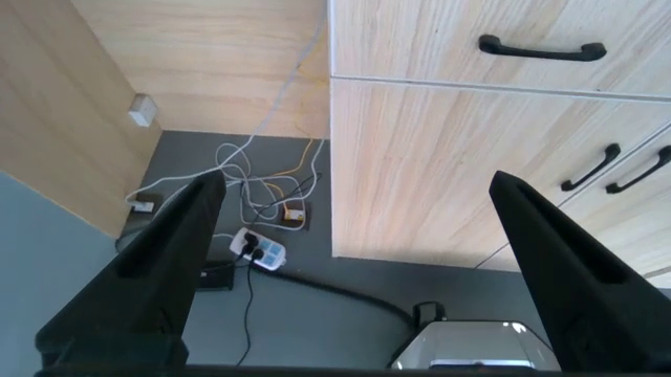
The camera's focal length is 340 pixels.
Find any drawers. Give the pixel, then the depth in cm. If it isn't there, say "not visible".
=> (461, 147), 53 cm
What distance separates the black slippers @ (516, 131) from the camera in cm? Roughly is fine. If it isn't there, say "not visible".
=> not visible
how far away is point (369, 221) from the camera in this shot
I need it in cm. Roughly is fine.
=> Close to 79 cm.
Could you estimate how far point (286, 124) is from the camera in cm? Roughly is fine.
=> 118 cm.
